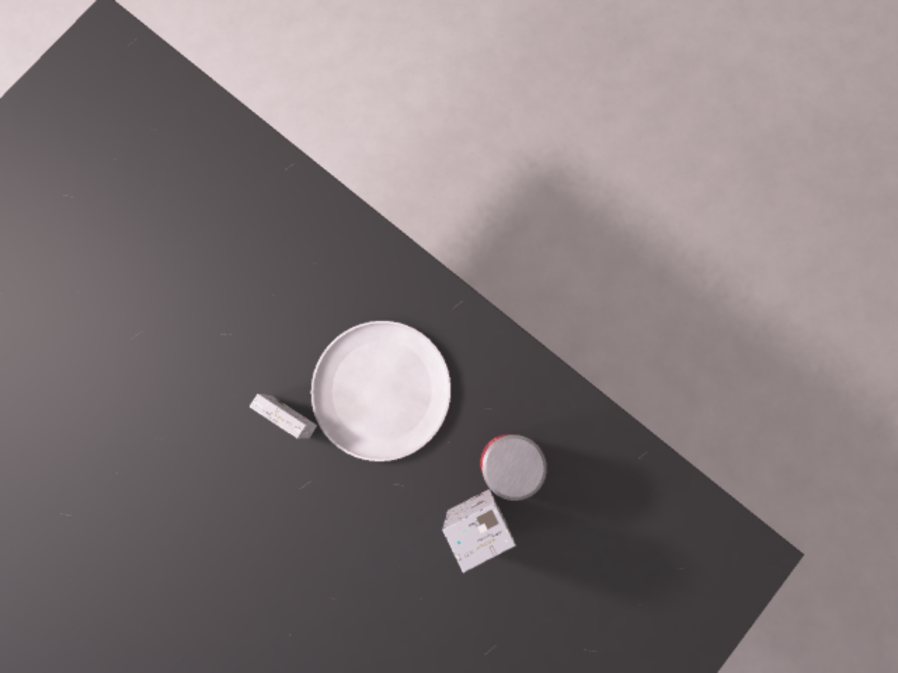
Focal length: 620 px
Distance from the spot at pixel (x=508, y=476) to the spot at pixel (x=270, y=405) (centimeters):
31.1cm
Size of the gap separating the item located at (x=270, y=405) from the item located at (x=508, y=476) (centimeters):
22.3cm
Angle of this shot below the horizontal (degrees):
81 deg
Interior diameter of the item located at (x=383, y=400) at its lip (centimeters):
18.1cm
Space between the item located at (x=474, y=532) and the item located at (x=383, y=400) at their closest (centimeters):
8.7cm
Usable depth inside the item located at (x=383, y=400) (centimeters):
1.1cm
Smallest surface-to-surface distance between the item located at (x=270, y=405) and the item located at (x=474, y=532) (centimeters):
20.7cm
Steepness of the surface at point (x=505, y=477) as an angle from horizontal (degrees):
0 deg
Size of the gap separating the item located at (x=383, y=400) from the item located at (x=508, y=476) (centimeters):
6.4cm
